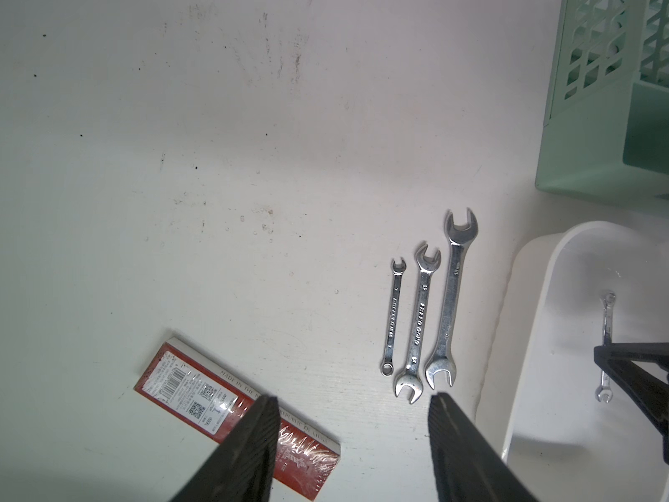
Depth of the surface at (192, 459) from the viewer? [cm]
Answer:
Close to 28.3 cm.
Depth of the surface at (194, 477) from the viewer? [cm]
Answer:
Close to 6.6 cm.
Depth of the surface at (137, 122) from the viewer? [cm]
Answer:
Close to 27.8 cm.
